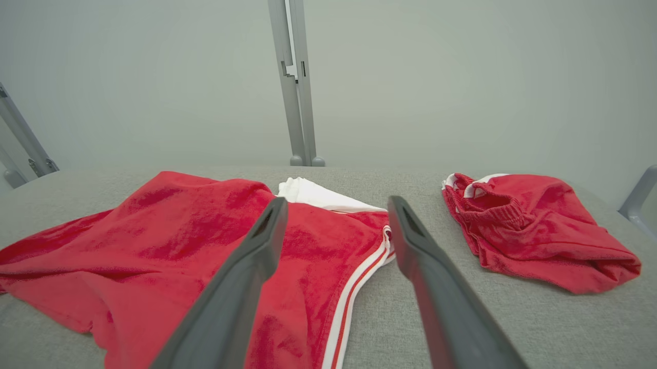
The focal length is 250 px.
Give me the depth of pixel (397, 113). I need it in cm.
From the viewpoint of this photo, pixel (397, 113) is 65.0 cm away.

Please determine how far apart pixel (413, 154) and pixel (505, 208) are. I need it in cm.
The real-world distance between pixel (413, 154) and pixel (505, 208) is approximately 49.9 cm.

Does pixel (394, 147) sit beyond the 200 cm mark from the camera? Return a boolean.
false

